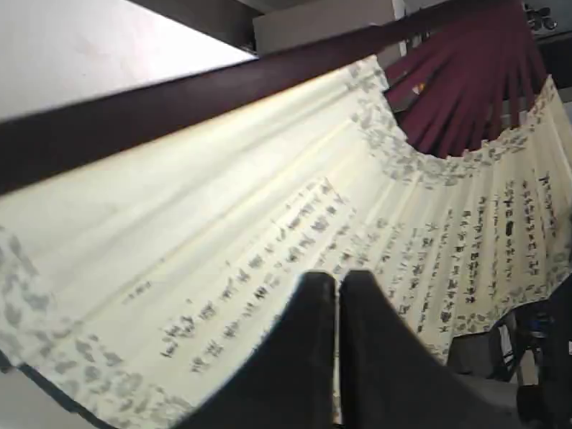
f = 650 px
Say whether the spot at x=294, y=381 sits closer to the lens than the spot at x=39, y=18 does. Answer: Yes.
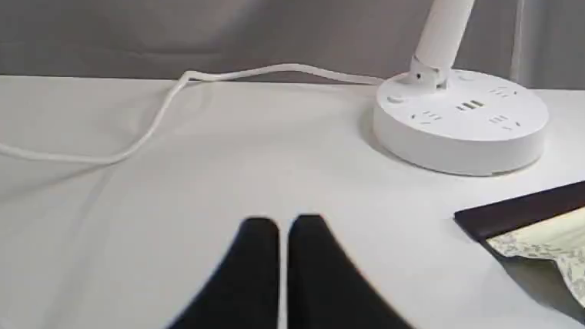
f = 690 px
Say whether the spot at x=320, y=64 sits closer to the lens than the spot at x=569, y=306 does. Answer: No.
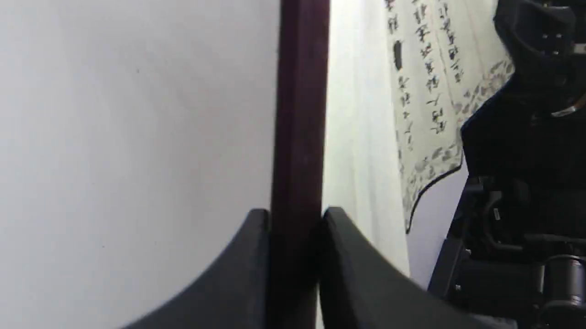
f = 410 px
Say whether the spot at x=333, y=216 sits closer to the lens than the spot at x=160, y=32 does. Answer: Yes.
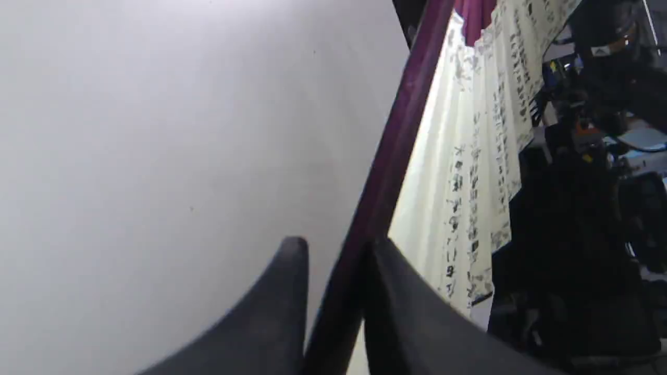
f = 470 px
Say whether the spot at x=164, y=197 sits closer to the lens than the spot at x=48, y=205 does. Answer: No.
